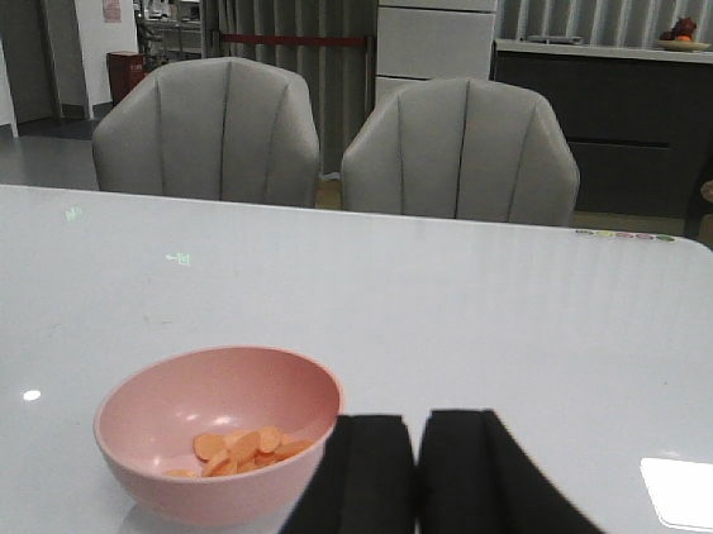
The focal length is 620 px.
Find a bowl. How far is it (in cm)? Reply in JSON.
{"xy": [218, 391], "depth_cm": 41.6}
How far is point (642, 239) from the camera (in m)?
0.875
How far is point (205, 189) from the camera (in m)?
1.410
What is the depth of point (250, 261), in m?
0.720
